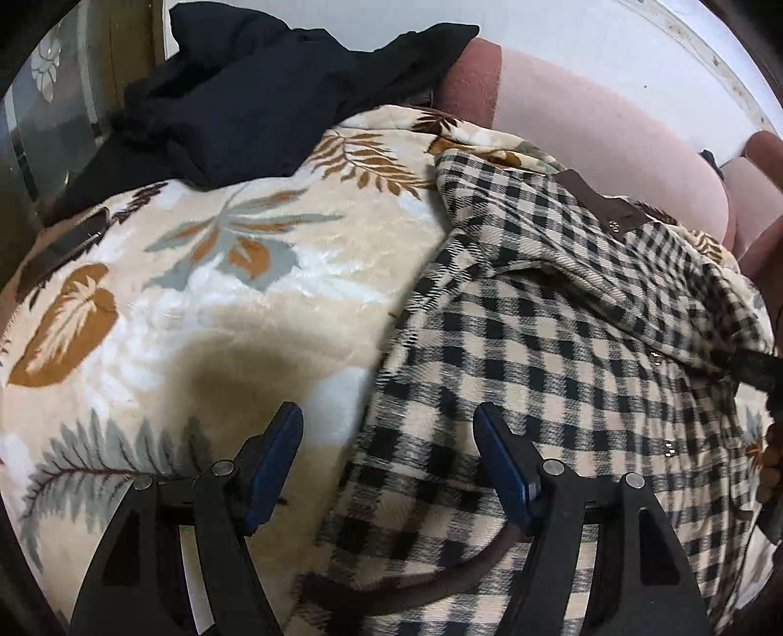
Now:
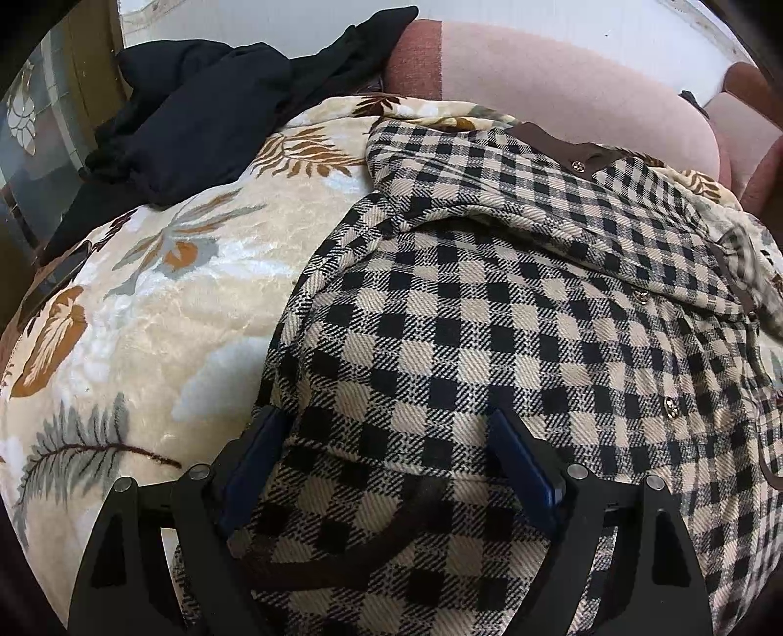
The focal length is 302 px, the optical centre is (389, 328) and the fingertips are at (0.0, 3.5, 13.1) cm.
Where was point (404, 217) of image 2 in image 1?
[492, 265]
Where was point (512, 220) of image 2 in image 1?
[575, 280]
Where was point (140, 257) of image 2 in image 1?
[184, 243]
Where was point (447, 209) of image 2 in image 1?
[529, 262]
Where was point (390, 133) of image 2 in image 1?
[460, 163]
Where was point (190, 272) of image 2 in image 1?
[274, 282]
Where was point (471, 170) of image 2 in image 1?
[537, 219]
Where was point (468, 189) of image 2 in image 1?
[547, 248]
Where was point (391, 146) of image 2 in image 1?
[464, 179]
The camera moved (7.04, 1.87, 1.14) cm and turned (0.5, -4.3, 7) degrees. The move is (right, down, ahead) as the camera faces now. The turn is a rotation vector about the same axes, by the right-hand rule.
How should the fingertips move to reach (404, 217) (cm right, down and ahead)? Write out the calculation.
Same point in image 1: (492, 265)
Lens distortion: small
Corrected for the turn = (492, 265) rotated by (-0.5, 4.3, -7) degrees = (509, 252)
Disparity in x = 509 - 404 = 105 px
Pixels from centre = 509 - 389 = 120 px
Depth = (focal length * move right - pixels from centre * move ahead) / disparity = (302 * 7.04 - 120 * 1.14) / 105 = (2126.08 - 136.8) / 105 = 1989.28 / 105 = 18.9 cm
Right of the camera ~ 1.0 cm
Down from the camera ~ -7.3 cm
Offset = (right, down, depth) - fingertips = (1.0, -7.3, 18.9) - (0.0, 3.5, 13.1) = (1.0, -10.8, 5.8) cm
If I closed now, would that point be between the fingertips? no
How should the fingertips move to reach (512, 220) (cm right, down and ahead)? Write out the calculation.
Same point in image 1: (575, 280)
Lens distortion: too large to triangulate
Depth by eye ~ 16.7 cm
Right of the camera ~ 7.5 cm
Down from the camera ~ -6.6 cm
Offset = (right, down, depth) - fingertips = (7.5, -6.6, 16.7) - (0.0, 3.5, 13.1) = (7.5, -10.1, 3.6) cm
If I closed now, would that point be between the fingertips? no
